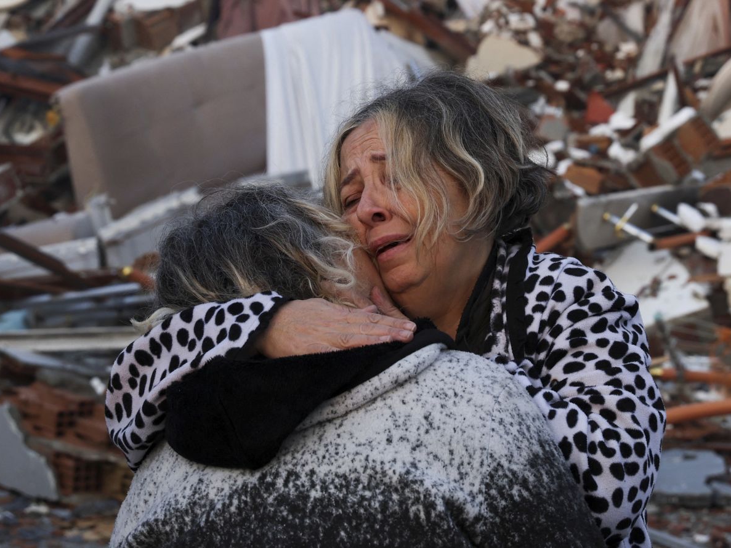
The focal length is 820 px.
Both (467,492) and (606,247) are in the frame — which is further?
(606,247)

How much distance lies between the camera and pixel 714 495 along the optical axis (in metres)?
5.17

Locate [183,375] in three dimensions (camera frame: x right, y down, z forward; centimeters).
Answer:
(-30, 17, 134)

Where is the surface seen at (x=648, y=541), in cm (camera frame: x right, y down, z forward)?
(57, 54, 164)

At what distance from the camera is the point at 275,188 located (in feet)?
5.64

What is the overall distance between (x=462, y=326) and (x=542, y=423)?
1.65 ft

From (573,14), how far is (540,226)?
9.11 m

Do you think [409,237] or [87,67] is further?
[87,67]

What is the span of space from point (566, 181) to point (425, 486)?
25.7 ft

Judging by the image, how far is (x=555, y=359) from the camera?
5.29ft

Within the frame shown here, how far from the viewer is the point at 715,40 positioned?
14.5 meters

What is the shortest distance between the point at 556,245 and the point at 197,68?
6109 mm

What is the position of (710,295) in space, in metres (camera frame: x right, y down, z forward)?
(3.22, 0.20, 7.63)

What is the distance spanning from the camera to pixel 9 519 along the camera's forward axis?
5386mm

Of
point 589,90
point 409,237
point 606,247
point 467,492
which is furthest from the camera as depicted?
point 589,90

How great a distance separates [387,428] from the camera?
1229 millimetres

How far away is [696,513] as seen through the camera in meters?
5.12

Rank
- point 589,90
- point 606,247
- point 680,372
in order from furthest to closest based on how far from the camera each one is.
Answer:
point 589,90 > point 606,247 > point 680,372

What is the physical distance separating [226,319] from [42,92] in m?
14.1

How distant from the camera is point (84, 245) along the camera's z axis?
8.64 metres

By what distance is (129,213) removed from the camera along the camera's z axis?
1047cm

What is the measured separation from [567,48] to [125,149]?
8784 millimetres

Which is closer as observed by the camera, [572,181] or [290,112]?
[572,181]
